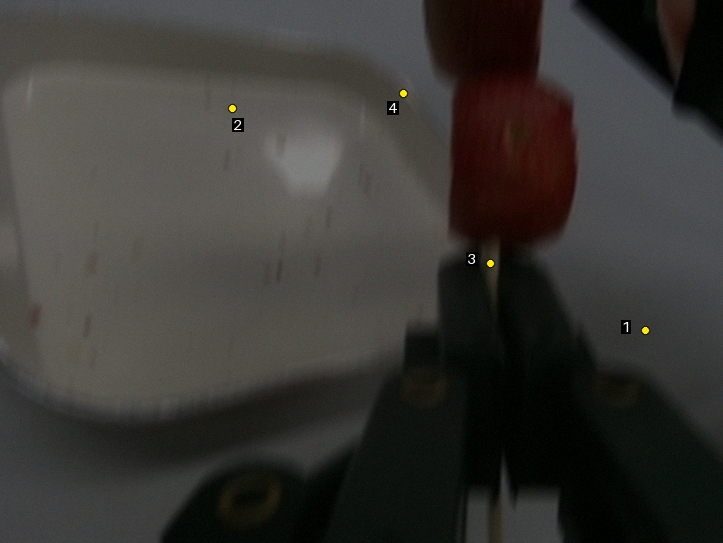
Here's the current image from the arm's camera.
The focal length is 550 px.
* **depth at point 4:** 0.24 m
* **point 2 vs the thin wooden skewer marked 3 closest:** The thin wooden skewer marked 3
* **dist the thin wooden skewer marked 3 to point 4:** 0.16 m
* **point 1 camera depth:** 0.21 m
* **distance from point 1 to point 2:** 0.18 m
